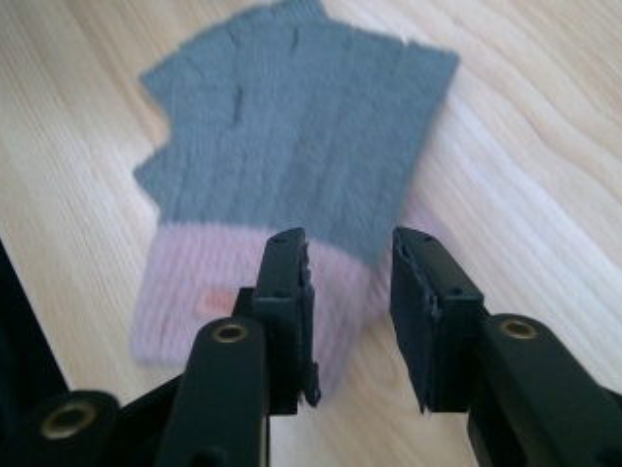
### Depth reading at the spot at pixel column 504, row 263, in cm?
17.1 cm

### The spot at pixel column 72, row 195 or the spot at pixel column 236, row 244: which one is nearer the camera?
The spot at pixel column 236, row 244

### camera to the spot at pixel column 609, row 308 longer than camera to the spot at pixel column 90, row 222?
No

### how far away is the spot at pixel column 298, row 141 from the camera in this shot
In cm, please.
17.6 cm

### how far is it the spot at pixel column 298, row 141 to the spot at pixel column 609, row 308
In cm, please.
14.1 cm

